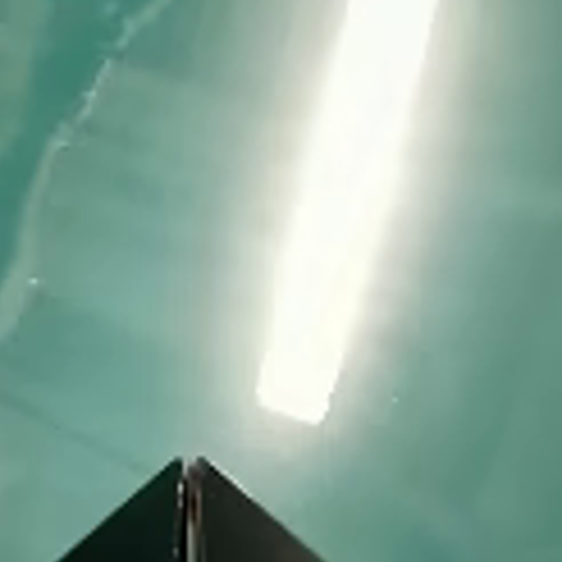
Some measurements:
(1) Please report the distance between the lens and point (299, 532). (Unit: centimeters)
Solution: 40.8 centimeters.
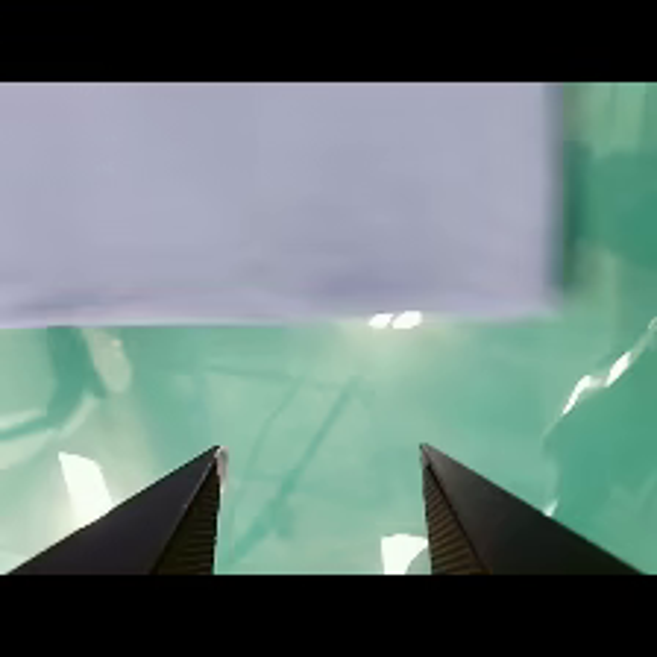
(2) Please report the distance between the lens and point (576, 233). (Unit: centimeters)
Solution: 23.9 centimeters.
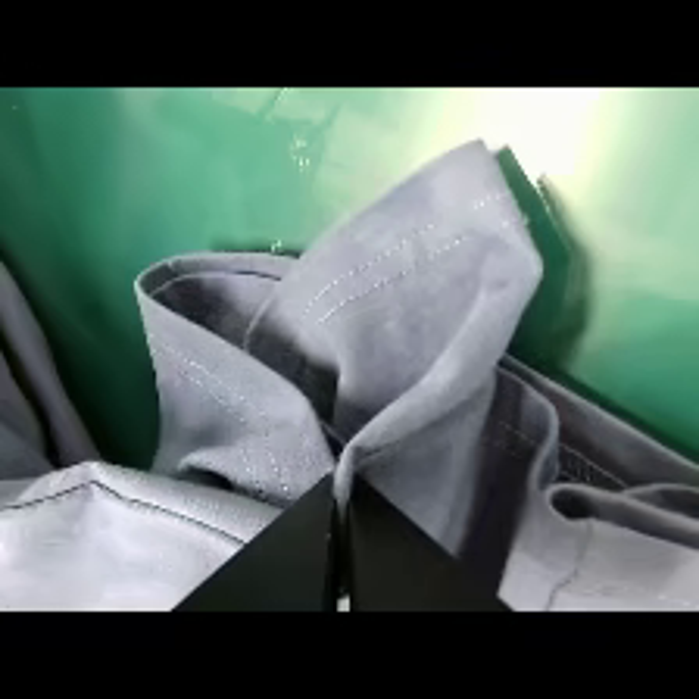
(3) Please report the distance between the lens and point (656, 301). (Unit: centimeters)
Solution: 17.2 centimeters.
